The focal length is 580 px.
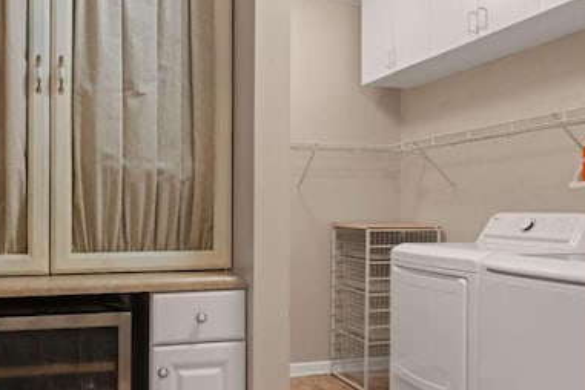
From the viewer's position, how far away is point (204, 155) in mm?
1817

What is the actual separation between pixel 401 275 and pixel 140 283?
5.07 ft

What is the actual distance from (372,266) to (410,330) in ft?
3.35

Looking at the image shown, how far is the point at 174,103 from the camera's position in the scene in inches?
70.4

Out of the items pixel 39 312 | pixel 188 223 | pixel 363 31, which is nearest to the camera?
pixel 39 312

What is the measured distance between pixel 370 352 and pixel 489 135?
1.53 meters

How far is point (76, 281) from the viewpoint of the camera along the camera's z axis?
155cm

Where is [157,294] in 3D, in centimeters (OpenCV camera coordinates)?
(-39, 28, 161)

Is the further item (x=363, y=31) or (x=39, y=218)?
(x=363, y=31)

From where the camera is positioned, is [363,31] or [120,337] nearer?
[120,337]

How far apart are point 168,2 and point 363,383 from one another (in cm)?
275

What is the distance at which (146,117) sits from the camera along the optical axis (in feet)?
5.72

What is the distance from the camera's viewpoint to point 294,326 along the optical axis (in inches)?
150

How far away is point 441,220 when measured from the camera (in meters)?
3.78

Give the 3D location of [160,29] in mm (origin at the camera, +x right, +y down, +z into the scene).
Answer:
(-410, -509, 1777)

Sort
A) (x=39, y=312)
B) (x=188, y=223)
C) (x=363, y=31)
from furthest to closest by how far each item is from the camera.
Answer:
(x=363, y=31)
(x=188, y=223)
(x=39, y=312)

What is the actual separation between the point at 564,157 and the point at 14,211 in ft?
8.33

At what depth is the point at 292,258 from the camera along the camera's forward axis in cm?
381

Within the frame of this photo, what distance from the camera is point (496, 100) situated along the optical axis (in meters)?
3.39

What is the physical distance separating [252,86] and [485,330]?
1.30 metres

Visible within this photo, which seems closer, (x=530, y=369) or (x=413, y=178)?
(x=530, y=369)

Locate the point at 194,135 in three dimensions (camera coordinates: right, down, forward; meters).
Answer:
(-0.31, -0.19, 1.81)

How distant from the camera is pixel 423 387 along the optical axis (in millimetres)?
2574
